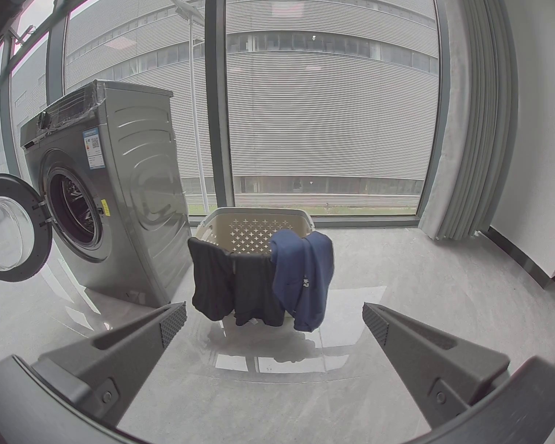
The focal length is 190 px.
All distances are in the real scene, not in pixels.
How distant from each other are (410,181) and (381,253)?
63.4 cm

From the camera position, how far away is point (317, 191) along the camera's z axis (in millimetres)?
1257

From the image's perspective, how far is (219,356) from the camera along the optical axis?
0.542 m

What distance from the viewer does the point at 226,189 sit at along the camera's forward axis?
1.099 meters

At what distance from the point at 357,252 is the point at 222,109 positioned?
1108 millimetres

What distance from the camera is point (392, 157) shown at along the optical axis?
1136mm

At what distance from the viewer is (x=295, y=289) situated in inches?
20.63

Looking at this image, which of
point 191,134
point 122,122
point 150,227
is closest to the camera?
point 122,122

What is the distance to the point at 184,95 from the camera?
0.905 m

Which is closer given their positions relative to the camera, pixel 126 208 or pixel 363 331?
pixel 126 208

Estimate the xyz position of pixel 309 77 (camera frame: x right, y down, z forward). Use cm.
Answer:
(19.5, -82.0, 90.3)

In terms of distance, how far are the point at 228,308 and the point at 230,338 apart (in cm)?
15.1

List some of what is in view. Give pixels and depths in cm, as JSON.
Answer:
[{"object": "black garment", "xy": [237, 288], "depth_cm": 53.8}]

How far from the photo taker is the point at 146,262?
1.860 feet

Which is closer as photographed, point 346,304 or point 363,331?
point 363,331

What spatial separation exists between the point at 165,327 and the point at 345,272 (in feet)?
3.089

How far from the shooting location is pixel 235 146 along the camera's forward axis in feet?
3.620

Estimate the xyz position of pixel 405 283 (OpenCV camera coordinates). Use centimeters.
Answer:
(62.8, 30.7, 81.1)
